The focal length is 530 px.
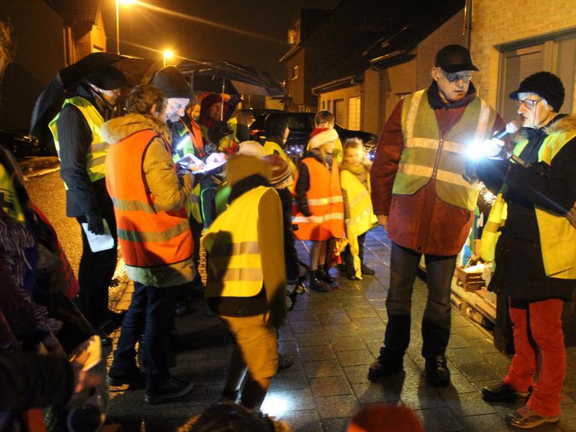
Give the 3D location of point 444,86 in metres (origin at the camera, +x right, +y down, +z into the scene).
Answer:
(1.13, -0.93, 3.80)

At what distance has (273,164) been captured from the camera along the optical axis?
372 centimetres

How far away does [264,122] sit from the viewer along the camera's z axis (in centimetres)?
1496

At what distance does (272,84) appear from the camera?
368 inches

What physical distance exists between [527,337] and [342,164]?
3.55 m

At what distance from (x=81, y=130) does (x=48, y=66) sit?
37237mm

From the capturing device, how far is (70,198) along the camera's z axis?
4.80 meters

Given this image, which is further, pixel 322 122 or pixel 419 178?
pixel 322 122

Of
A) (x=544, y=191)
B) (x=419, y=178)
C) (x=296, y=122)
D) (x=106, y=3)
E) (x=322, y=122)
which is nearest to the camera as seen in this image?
(x=544, y=191)

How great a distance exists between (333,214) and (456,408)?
308cm

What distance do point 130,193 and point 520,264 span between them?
262 cm

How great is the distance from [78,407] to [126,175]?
2.04m

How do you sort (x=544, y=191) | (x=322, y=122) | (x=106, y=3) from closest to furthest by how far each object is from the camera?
1. (x=544, y=191)
2. (x=322, y=122)
3. (x=106, y=3)

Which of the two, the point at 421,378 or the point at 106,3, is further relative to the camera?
the point at 106,3

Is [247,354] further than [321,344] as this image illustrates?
No

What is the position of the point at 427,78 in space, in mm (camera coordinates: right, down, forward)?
(4311, -4241, 16418)

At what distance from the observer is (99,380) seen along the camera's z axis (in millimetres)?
1647

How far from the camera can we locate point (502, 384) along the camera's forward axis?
3.78 m

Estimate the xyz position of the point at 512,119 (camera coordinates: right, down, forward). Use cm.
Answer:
(344, -148, 809)

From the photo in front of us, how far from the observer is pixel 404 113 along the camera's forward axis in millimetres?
3985

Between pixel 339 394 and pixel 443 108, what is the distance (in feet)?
7.30

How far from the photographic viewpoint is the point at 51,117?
4834 millimetres

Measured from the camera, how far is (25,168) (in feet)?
68.1
